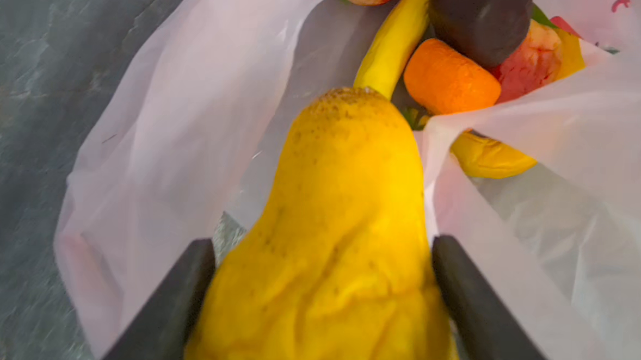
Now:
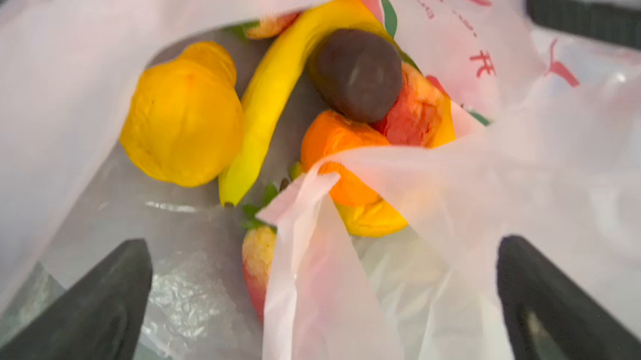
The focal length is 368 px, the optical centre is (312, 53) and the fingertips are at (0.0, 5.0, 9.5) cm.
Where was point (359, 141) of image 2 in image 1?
[485, 84]
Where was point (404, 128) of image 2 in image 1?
[520, 77]
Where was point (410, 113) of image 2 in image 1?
[525, 61]
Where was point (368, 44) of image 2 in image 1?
out of view
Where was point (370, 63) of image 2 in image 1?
out of view
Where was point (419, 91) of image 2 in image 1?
[534, 37]
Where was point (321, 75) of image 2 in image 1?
[447, 19]
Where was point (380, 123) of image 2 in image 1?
[497, 70]
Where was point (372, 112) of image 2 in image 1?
[493, 56]
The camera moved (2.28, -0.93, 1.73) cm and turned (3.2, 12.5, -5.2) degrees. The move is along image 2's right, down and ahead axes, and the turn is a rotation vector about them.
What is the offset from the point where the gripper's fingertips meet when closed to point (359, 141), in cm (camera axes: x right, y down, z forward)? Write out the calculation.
In image 1: (485, 84)
Lens distortion: small
With the camera's turn undone = (485, 84) rotated by (-3.2, -12.5, 5.2) degrees = (392, 113)
Shift in x = 392 - 359 = 33 px
Pixels from centre = 392 - 312 = 80 px
Depth = (focal length * move right - pixels from centre * move ahead) / shift = (368 * 2.28 - 80 * 1.73) / 33 = (839.04 - 138.4) / 33 = 700.64 / 33 = 21.2 cm
Right of the camera ≈ 2.7 cm
Down from the camera ≈ 4.8 cm
From the fingertips = (right, down, depth) - fingertips = (2.7, 4.8, 21.2) - (0.0, 5.0, 9.5) = (2.7, -0.2, 11.7) cm
Between the fingers? no
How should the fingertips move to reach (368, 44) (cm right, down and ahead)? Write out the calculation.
In image 1: out of view, so can't triangulate
Estimated depth ≈ 23.0 cm
Right of the camera = (x - centre x) * depth / focal length = (368 - 312) * 23.0 / 368 = 3.5 cm
Down from the camera = (y - centre y) * depth / focal length = (44 - 53) * 23.0 / 368 = -0.6 cm
From the fingertips = (right, down, depth) - fingertips = (3.5, -0.6, 23.0) - (0.0, 5.0, 9.5) = (3.5, -5.6, 13.5) cm
Between the fingers? no
